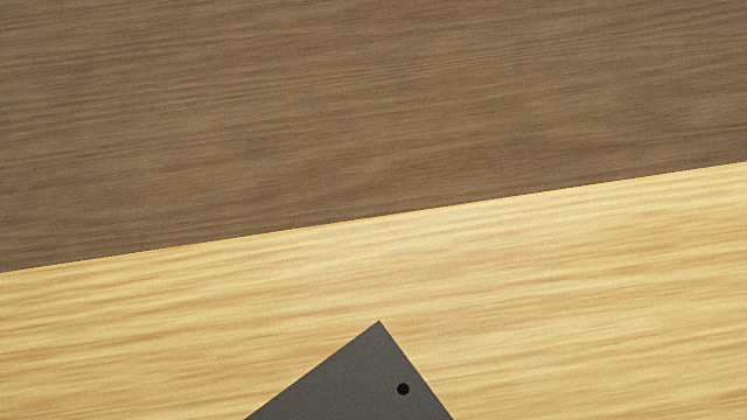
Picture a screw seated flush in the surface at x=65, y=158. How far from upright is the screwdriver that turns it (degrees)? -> 0
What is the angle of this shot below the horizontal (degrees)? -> 74
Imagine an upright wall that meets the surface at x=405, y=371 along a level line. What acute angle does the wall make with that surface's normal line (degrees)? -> 0
